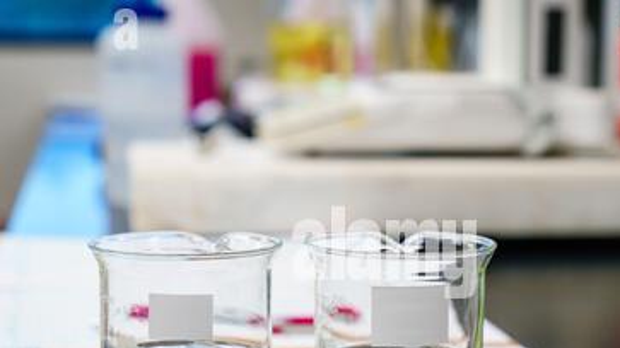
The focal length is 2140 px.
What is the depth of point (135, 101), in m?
1.904
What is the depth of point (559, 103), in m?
1.651
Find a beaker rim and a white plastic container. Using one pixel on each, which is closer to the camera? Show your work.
Beaker rim: pixel (402, 248), depth ≈ 84.9 cm
White plastic container: pixel (139, 89), depth ≈ 190.6 cm
Compare the depths: 84.9 < 190.6
Closer to the camera: beaker rim
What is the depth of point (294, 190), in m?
1.468
